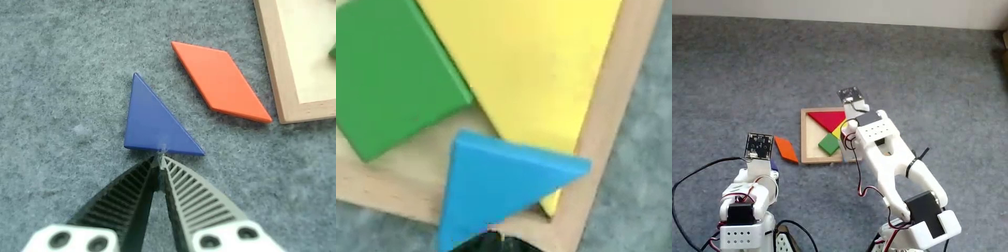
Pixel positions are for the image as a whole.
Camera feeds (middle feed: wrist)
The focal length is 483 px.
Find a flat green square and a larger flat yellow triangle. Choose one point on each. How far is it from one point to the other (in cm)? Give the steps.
Flat green square: at (376, 64), depth ≈ 11.9 cm
Larger flat yellow triangle: at (532, 5), depth ≈ 11.5 cm
Difference in the image plane ≈ 4.1 cm
Depth difference = 11.9 − 11.5 = 0.4 cm
Total distance = √(difference in the image plane² + depth difference²) = √(4.1² + 0.4²) = 4.1 cm
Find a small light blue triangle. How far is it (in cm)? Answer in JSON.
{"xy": [494, 182], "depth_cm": 12.4}
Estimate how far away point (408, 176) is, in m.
0.135
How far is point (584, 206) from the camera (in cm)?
13.4
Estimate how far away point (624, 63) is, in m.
0.120
